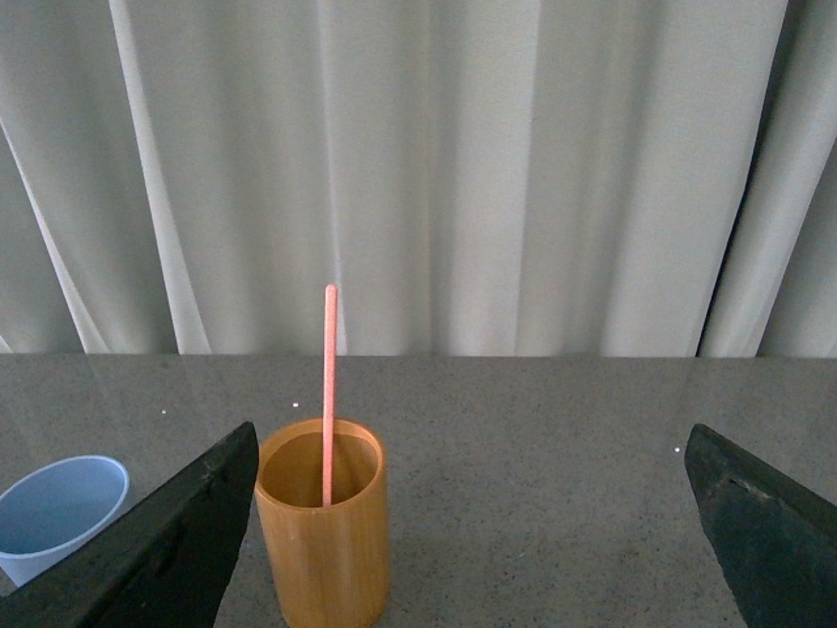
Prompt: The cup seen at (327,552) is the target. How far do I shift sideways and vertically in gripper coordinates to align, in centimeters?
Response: 6.1 centimeters left and 20.0 centimeters down

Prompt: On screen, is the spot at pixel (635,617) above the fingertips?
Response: no

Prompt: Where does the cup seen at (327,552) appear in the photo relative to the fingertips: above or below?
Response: below

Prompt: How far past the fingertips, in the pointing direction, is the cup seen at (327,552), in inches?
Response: 4.7 inches

